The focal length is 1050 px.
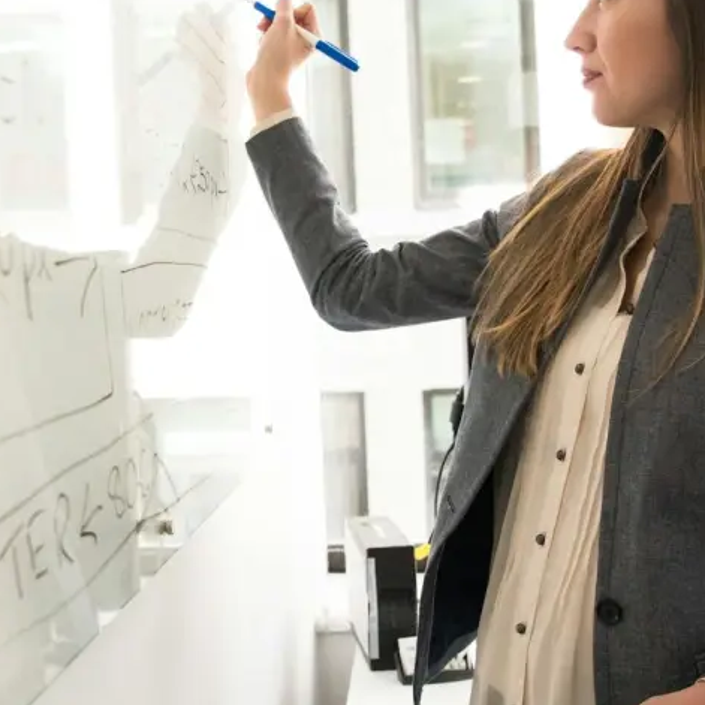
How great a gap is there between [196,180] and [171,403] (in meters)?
0.25

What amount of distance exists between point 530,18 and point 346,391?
851 millimetres

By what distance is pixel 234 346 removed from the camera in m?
1.26

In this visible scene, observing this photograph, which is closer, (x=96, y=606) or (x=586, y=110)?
(x=96, y=606)

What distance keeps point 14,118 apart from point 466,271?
697mm

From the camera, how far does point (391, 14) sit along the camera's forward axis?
6.89 ft

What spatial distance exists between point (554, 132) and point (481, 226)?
947 millimetres

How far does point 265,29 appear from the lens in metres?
1.22

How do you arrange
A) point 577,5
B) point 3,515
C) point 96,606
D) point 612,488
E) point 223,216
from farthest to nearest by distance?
point 577,5, point 223,216, point 612,488, point 96,606, point 3,515

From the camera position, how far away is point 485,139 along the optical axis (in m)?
2.15

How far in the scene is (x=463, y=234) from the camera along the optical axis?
1228 millimetres

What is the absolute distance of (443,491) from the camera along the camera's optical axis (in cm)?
114

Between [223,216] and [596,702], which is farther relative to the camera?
[223,216]

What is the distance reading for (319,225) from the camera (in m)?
1.16

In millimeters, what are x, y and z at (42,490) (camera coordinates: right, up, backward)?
(-191, -85, -637)

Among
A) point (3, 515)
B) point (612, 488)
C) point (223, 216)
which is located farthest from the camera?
point (223, 216)

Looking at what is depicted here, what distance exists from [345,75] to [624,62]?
1.23 metres

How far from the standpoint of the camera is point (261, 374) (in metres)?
1.50

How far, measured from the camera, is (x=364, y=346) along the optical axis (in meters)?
2.19

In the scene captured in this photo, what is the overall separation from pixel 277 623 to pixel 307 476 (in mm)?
449

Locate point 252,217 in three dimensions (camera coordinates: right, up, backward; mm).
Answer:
(-140, 188, -1441)

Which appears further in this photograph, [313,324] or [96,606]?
[313,324]

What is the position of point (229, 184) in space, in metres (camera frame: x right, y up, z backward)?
(-0.15, 0.20, -1.22)
